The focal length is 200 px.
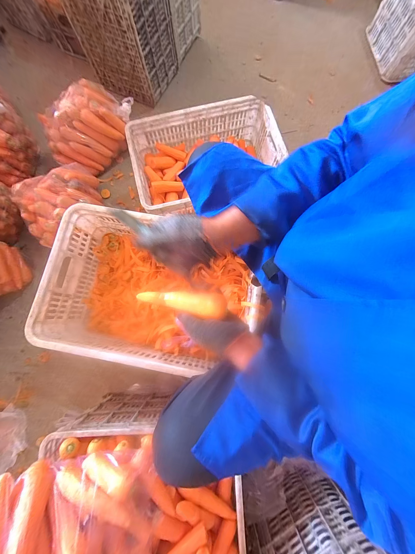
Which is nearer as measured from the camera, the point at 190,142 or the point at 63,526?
the point at 63,526

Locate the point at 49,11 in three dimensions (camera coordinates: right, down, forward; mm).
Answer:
(-826, -1387, 1039)

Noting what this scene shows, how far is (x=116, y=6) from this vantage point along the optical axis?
0.75 metres

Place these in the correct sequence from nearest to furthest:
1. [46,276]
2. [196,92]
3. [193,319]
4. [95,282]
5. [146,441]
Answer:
1. [193,319]
2. [146,441]
3. [46,276]
4. [95,282]
5. [196,92]

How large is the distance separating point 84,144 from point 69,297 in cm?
69.5

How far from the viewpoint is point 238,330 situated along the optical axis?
0.35m

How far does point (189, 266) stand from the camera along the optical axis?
31.9 cm

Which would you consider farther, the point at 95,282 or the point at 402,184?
the point at 95,282

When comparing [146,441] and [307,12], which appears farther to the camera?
[307,12]

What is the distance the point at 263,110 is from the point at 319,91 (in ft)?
2.11

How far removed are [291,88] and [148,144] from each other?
876 mm

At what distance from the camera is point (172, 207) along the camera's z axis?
2.167ft

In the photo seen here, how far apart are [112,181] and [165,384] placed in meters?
0.97

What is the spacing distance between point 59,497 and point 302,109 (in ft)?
5.54

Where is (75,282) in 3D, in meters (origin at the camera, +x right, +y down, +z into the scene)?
(-0.450, 0.019, 0.680)

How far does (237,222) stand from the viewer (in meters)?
0.31

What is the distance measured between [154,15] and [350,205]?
1326 mm

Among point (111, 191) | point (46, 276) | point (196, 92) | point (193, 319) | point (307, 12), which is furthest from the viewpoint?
point (307, 12)

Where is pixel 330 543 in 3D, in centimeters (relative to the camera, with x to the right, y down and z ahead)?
(29.1, 63.1, 47.1)

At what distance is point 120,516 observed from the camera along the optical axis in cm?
40.7

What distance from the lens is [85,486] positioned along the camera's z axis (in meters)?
0.43

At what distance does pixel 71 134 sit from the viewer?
0.85m

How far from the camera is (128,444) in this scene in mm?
518
